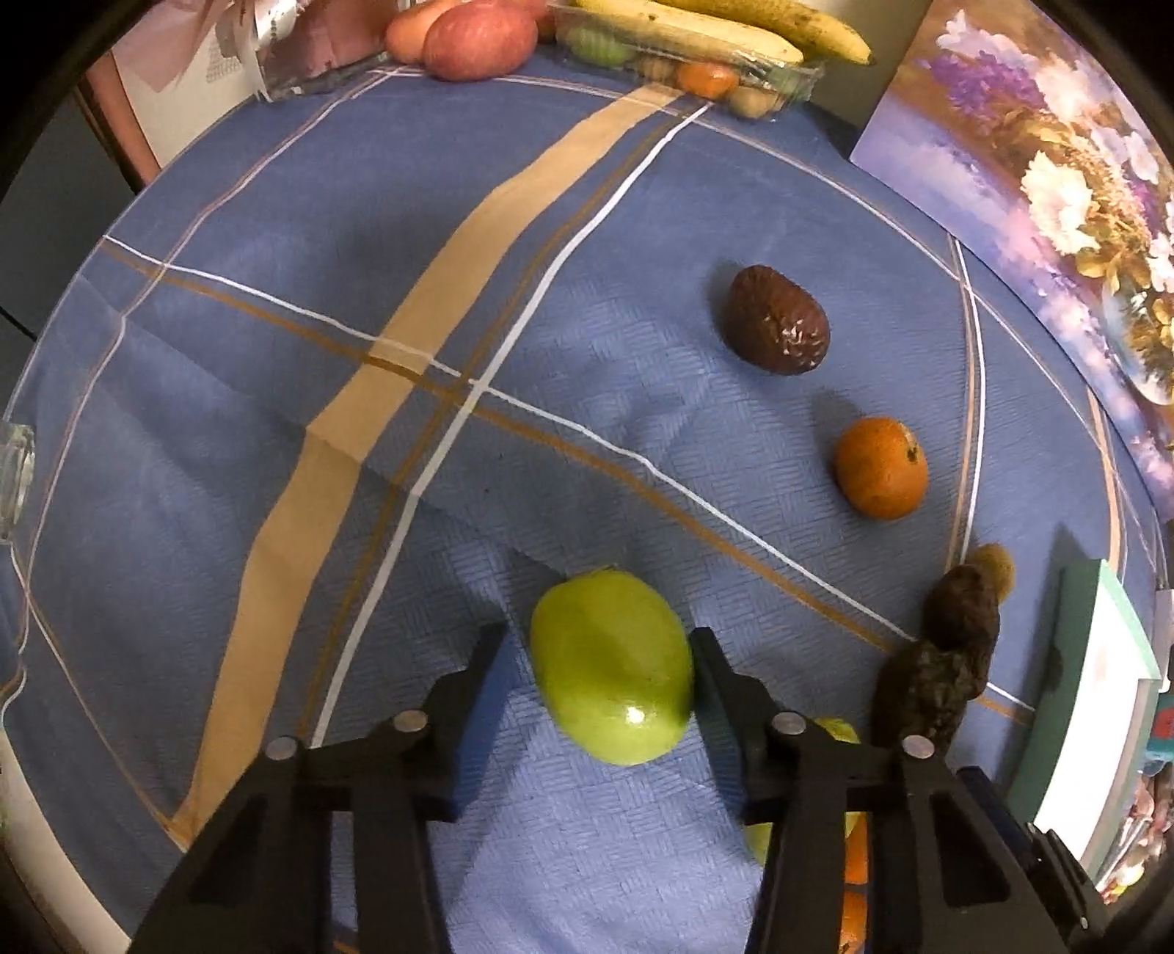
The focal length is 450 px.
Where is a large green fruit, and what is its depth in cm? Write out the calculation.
Position in the image: (609, 650)
Edge pixels: (539, 688), (688, 647)
Size in pixels = √((688 − 539)² + (688 − 647)²) = 155 px
Physical size ≈ 3.7 cm
Distance = focal length × physical size ÷ size in pixels = 450 × 3.7 ÷ 155 = 10.7 cm
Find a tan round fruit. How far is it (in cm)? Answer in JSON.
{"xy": [882, 472], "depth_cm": 12.2}
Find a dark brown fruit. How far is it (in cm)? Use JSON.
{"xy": [772, 323], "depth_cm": 12.9}
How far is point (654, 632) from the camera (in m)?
0.102
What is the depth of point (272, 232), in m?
0.144
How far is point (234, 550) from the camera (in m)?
0.116
